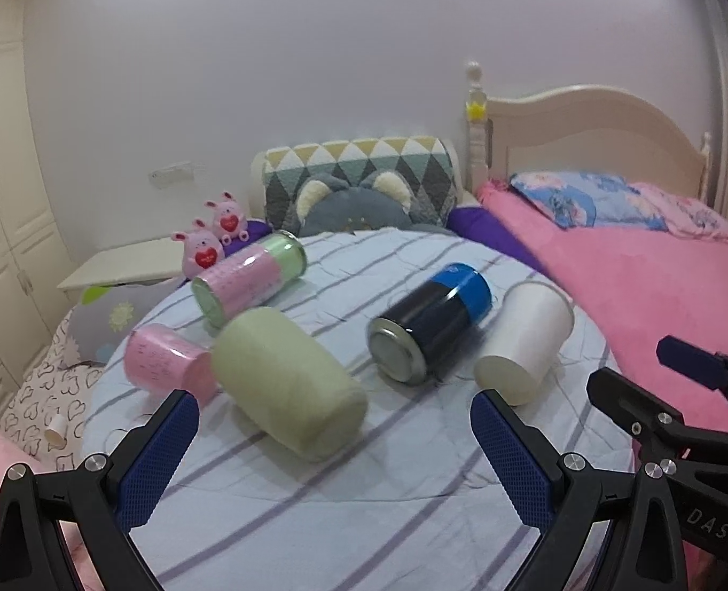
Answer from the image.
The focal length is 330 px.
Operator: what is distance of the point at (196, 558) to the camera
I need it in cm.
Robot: 13.5 cm, roughly.
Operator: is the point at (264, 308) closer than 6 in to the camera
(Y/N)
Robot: N.
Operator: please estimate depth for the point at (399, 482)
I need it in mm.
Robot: 190 mm, roughly.
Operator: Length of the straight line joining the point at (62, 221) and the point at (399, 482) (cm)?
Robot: Roughly 211.2 cm.
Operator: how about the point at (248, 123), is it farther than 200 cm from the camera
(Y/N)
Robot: N.
